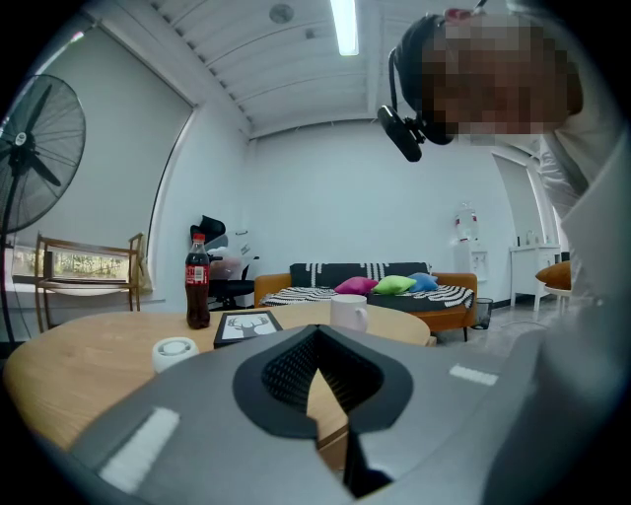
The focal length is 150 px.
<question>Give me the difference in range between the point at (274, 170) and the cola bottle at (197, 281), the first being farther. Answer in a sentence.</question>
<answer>The point at (274, 170) sits 160 centimetres further back.</answer>
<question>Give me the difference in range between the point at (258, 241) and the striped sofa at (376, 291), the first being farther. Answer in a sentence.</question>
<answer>The point at (258, 241) sits 71 centimetres further back.</answer>
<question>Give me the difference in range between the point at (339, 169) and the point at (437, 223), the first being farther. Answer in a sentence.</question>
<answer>The point at (339, 169) sits 28 centimetres further back.</answer>
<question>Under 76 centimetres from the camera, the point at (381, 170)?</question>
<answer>no</answer>
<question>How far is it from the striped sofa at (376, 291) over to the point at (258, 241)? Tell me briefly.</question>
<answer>Looks like 149 centimetres.</answer>
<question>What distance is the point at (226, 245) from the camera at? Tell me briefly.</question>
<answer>Roughly 160 centimetres from the viewpoint.</answer>
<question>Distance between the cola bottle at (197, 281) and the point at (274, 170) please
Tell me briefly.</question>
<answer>Somewhere around 206 centimetres.</answer>
